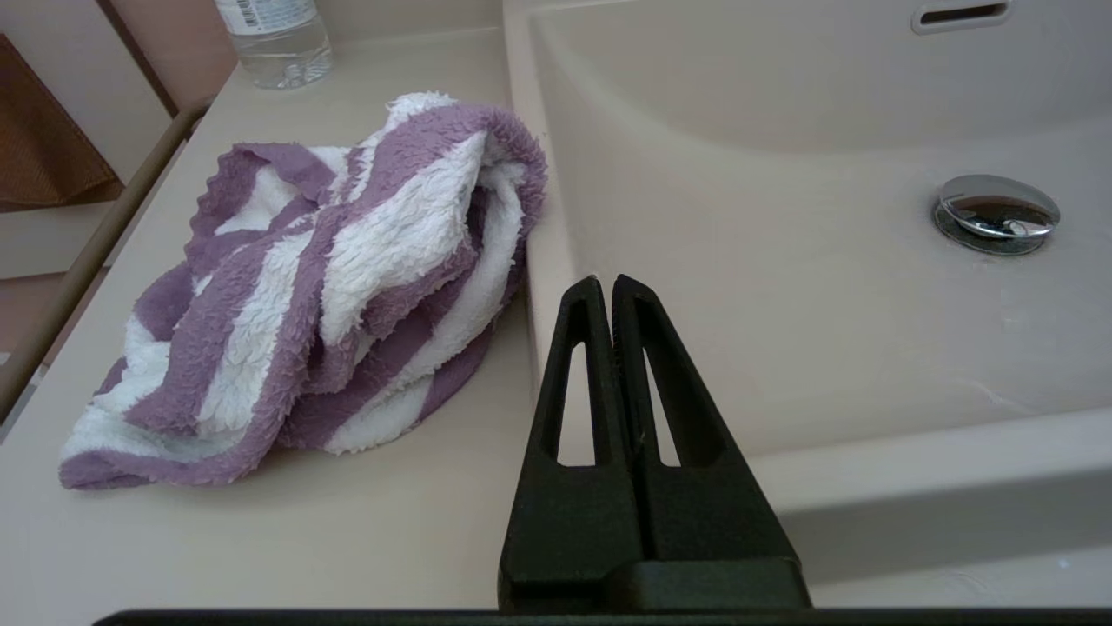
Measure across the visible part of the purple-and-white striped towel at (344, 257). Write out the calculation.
True span: about 14.2 cm
Edges: (236, 478), (425, 92)
Span in the image = sqrt((425 - 236)^2 + (478 - 92)^2) = 430 px
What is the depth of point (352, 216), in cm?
15.6
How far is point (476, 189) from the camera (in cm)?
18.0
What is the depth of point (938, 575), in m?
0.173
